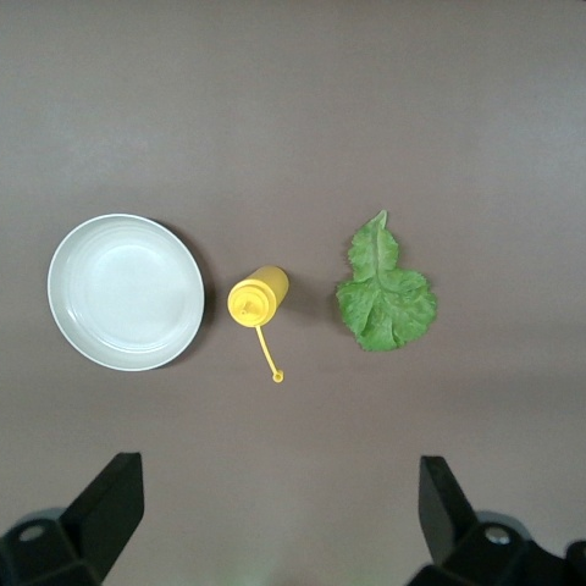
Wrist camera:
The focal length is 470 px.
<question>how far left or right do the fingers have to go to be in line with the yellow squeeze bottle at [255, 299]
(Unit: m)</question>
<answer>0.044 m left, approximately.</answer>
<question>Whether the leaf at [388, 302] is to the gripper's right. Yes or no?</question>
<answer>yes</answer>
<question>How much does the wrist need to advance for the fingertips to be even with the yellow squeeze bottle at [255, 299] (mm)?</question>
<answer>285 mm.</answer>
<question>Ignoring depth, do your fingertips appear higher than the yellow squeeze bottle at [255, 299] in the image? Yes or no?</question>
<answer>No.</answer>
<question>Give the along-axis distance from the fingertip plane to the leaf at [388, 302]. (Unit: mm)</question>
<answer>The leaf at [388, 302]: 415 mm.</answer>
